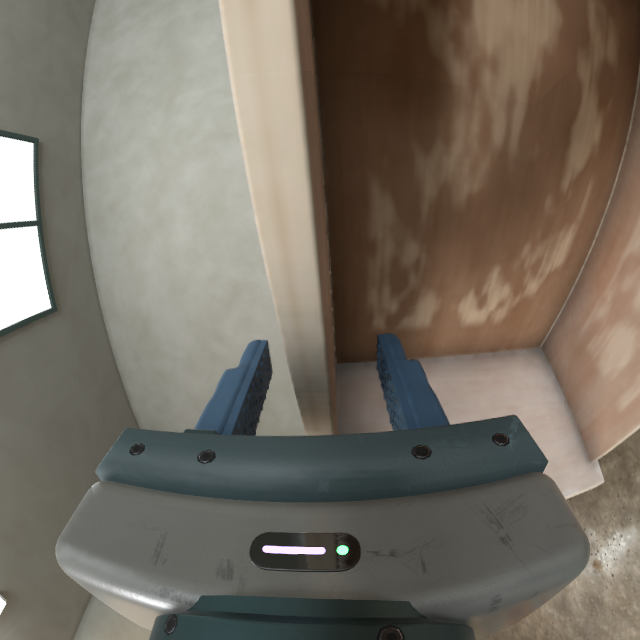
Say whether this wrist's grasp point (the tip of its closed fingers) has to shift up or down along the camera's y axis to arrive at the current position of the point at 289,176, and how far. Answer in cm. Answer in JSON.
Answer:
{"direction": "up", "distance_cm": 4.3}

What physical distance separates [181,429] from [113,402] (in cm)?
77.9

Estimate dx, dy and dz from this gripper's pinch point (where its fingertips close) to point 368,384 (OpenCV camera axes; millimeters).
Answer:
(57, 60, 211)

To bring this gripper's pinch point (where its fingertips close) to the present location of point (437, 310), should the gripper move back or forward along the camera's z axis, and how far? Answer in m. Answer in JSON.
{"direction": "forward", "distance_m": 0.170}

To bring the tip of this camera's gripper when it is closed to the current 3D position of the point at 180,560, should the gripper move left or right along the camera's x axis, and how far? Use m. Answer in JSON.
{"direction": "left", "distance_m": 0.026}

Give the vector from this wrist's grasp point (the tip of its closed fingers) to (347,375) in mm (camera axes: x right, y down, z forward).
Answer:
(32, 51, 222)

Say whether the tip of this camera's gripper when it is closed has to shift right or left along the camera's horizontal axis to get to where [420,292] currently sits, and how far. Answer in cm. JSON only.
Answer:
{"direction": "right", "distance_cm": 10.2}

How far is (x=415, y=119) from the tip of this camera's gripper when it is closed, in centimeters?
18.2

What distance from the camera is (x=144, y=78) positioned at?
78.89 inches

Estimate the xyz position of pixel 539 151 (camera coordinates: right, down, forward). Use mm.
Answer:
(187, -144, 199)

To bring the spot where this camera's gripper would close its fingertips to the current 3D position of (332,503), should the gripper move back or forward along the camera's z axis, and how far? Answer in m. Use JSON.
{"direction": "back", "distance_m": 0.107}

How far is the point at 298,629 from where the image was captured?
0.085 feet

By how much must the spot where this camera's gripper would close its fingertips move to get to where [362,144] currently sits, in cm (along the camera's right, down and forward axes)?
(3.0, -14.9, 4.8)

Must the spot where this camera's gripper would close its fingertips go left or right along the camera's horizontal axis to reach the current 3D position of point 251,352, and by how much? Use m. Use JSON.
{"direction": "left", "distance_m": 0.034}

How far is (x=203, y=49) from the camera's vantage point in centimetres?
197.3

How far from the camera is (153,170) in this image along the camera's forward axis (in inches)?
89.88

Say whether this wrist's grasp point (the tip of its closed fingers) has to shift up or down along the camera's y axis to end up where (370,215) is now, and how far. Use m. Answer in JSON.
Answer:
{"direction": "up", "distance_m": 0.105}

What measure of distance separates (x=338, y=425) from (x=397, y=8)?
1.261 ft

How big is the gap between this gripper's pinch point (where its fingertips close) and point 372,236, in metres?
0.15

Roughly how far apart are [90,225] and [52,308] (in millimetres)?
955
